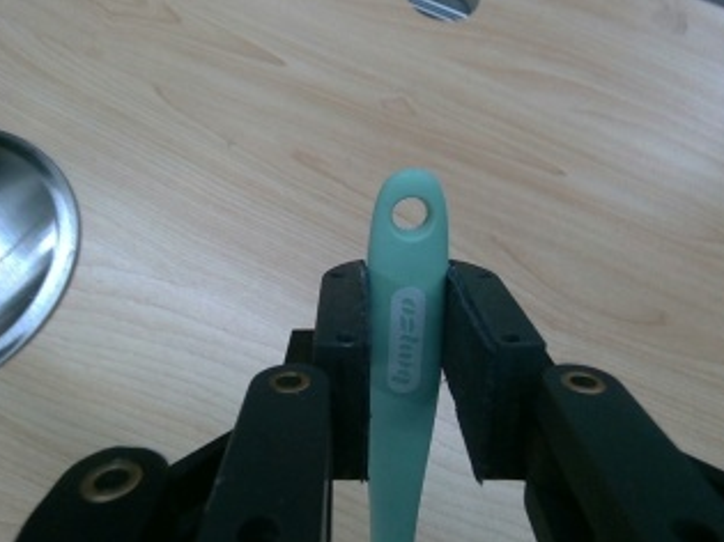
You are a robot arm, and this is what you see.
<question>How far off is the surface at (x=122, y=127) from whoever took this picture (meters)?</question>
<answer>0.274 m.</answer>
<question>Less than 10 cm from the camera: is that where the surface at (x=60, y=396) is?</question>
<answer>Nope.</answer>
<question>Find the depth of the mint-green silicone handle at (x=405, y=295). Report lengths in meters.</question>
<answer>0.101 m.</answer>
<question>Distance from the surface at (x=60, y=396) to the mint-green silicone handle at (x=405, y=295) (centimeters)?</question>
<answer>19.3 cm.</answer>
